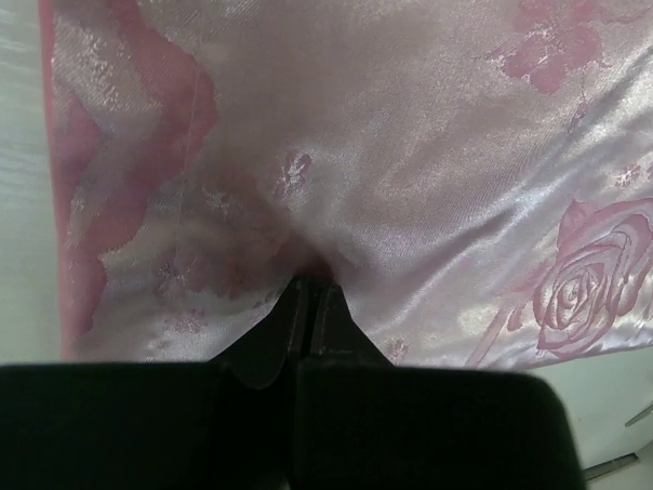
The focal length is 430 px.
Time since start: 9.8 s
Let me check the distance from point (210, 270) to the pink cloth at (418, 142). Give it in millimetres. A rough figure will do. Digits only. 72
In this picture, how far from the camera is point (340, 330)? Give it in millimetres. A rough figure will do. Digits only. 99
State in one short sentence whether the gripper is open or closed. The gripper looks closed, with its finger tips together.
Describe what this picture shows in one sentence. A dark gripper reaches over a shiny pink fabric with a rose and flower pattern, lying on a pale surface.
I want to know how far point (224, 20) is from the camera. Give it in millimetres. A rough figure will do. Digits only. 90
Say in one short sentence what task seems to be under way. The gripper seems to be handling a piece of shiny, patterned fabric on a pale surface.
Checking: how far is the pink cloth at (418, 142) from my camera right now? Give it in millimetres. A rough figure will do. Digits only. 125
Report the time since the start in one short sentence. The time since the start is 9.8 s.
